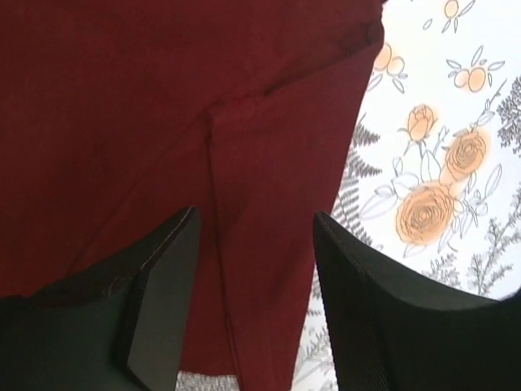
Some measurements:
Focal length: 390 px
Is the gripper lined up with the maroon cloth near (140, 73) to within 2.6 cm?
no

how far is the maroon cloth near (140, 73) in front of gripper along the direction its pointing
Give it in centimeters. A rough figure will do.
Estimated 5 cm.

